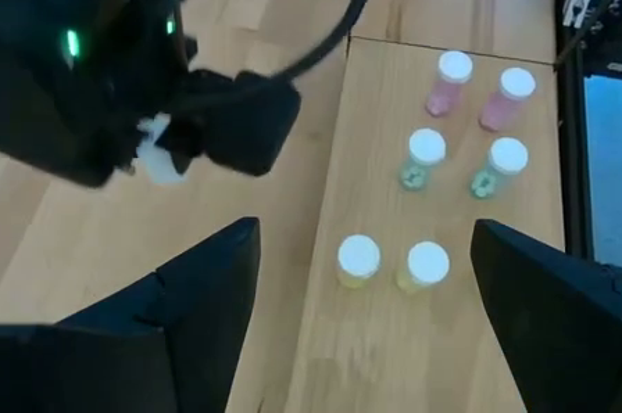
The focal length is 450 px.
Before I do anything, I need to know how wide the pale round cap at (426, 258) is. Answer: About 27 millimeters, judging by the image.
I'm wondering whether the white cap at (507, 155) is less wide than 10 millimeters. Return a boolean. Answer: false
